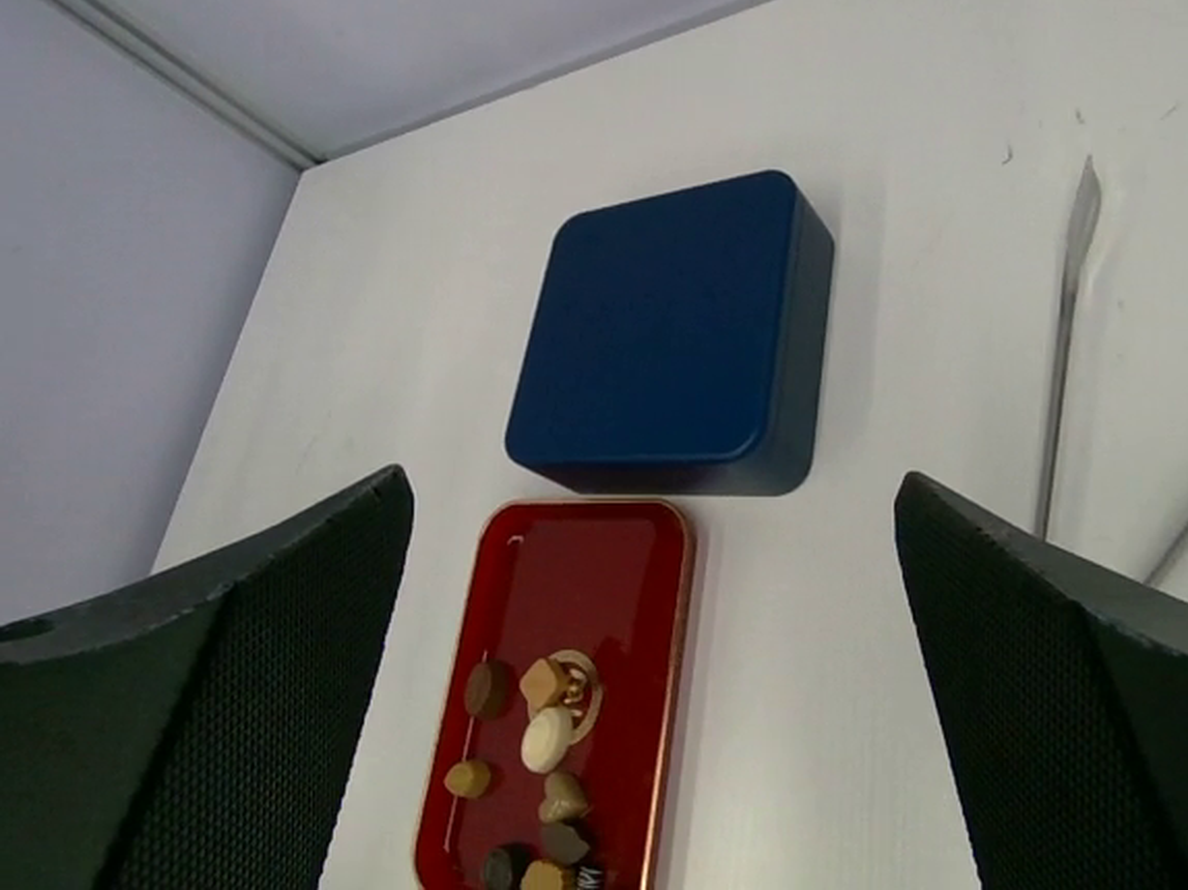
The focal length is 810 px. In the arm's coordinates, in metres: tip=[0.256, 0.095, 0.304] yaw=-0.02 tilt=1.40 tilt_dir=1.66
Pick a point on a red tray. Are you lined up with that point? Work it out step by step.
Red tray: at (572, 574)
Going straight down, the gripper lands at: (1001, 688)
Error right in the picture ≈ -0.248 m
Error up in the picture ≈ 0.087 m
Picture right, in the arm's axes = (cos(yaw), sin(yaw)) = (cos(-0.02), sin(-0.02)) = (1.000, -0.020)
Picture up, in the arm's axes = (-sin(yaw), cos(yaw)) = (0.020, 1.000)
Move = error right × picture right + error up × picture up = -0.248 × (1.000, -0.020) + 0.087 × (0.020, 1.000) = (-0.246, 0.092) m
Goal = tip + move = (0.256, 0.095) + (-0.246, 0.092) = (0.010, 0.187) m
Distance to move = √((-0.246)² + 0.092²) = 0.263 m
Lined up (within 0.02 m)? 0.263 ≥ 0.02, so no
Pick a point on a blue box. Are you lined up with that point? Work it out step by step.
Blue box: at (673, 357)
Going straight down, the gripper lands at: (1001, 688)
Error right in the picture ≈ -0.131 m
Error up in the picture ≈ 0.178 m
Picture right, in the arm's axes = (cos(yaw), sin(yaw)) = (cos(-0.02), sin(-0.02)) = (1.000, -0.020)
Picture up, in the arm's axes = (-sin(yaw), cos(yaw)) = (0.020, 1.000)
Move = error right × picture right + error up × picture up = -0.131 × (1.000, -0.020) + 0.178 × (0.020, 1.000) = (-0.127, 0.181) m
Goal = tip + move = (0.256, 0.095) + (-0.127, 0.181) = (0.129, 0.276) m
Distance to move = √((-0.127)² + 0.181²) = 0.221 m
Lined up (within 0.02 m)? 0.221 ≥ 0.02, so no
